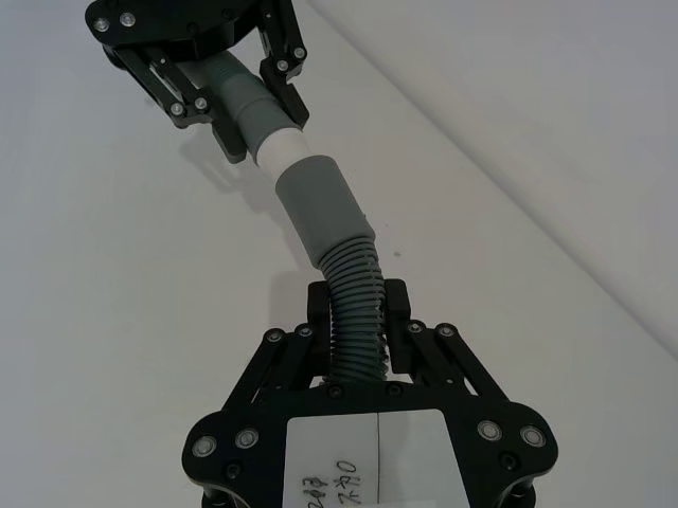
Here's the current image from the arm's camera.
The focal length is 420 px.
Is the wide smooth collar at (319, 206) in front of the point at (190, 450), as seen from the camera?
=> No
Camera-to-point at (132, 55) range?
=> Roughly 6.2 in
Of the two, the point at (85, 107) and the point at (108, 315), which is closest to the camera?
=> The point at (108, 315)
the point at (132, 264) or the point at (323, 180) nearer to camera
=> The point at (323, 180)
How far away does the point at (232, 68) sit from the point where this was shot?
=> Roughly 6.8 in
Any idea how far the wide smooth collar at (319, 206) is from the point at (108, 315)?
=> Roughly 6.0 in
